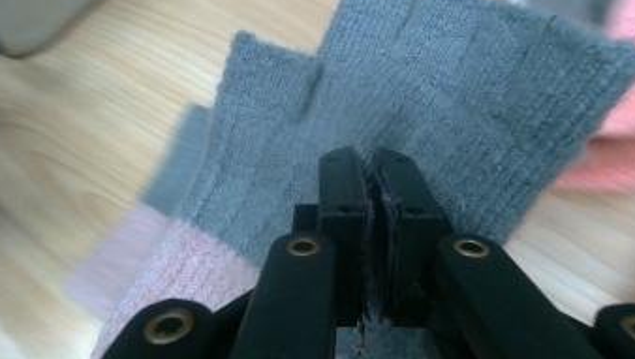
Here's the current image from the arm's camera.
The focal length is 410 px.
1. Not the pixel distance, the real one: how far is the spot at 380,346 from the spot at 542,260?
14.1cm.
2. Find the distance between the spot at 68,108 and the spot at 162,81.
6.1cm.
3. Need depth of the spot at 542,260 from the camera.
19.3cm.
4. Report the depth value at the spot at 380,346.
8.7cm.
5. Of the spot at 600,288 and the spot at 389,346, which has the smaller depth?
The spot at 389,346.
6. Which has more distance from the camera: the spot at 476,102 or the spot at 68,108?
The spot at 68,108.
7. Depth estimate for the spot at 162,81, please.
25.9cm.
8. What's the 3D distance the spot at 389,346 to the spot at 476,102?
6.1cm.
